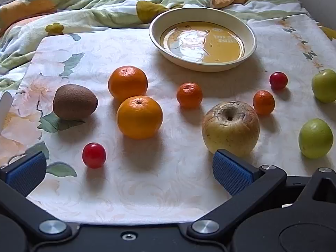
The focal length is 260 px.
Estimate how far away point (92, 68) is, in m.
0.438
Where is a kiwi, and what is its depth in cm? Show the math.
Position in the image: (74, 101)
Opposite edges: (52, 102), (97, 102)
Apparent span = 97 - 52 = 45 px
Physical span ≈ 6.1 cm
Depth = focal length * physical span / apparent span = 260 * 6.1 / 45 = 35.2 cm
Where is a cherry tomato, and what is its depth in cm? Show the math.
Position in the image: (93, 155)
Opposite edges: (81, 156), (106, 156)
Apparent span = 106 - 81 = 25 px
Physical span ≈ 2.8 cm
Depth = focal length * physical span / apparent span = 260 * 2.8 / 25 = 29.1 cm
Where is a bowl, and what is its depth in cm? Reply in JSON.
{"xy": [202, 66], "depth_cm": 37.7}
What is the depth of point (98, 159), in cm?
29.1
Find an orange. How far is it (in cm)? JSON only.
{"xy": [139, 116], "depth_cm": 30.3}
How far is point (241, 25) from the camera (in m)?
0.457
